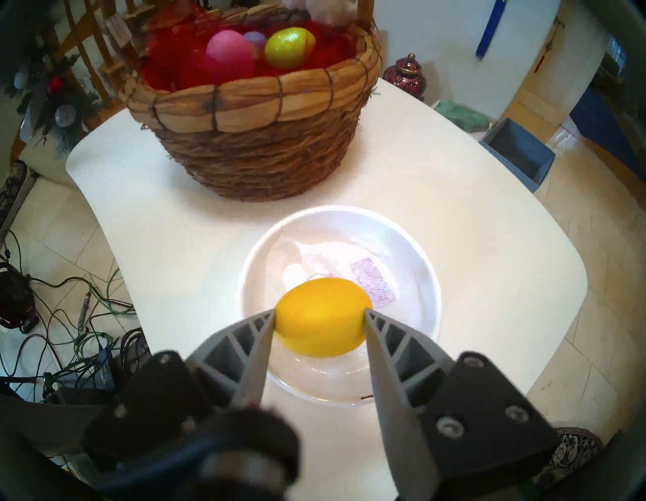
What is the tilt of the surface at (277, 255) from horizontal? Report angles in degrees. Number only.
59
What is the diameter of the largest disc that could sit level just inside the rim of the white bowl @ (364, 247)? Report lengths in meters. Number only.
0.13
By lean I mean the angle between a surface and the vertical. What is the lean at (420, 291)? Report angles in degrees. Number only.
21
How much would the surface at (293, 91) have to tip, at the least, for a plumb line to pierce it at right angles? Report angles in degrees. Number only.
51
